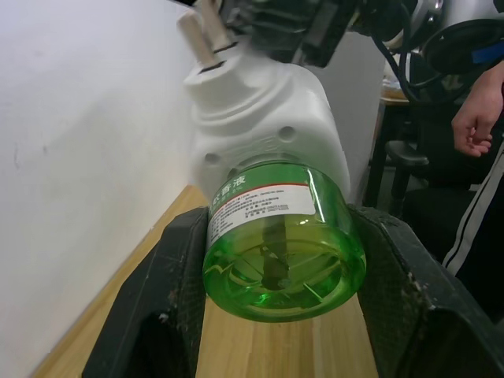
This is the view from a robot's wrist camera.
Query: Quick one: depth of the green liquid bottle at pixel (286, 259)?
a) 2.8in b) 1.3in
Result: a
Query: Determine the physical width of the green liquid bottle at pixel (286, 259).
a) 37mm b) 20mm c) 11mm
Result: a
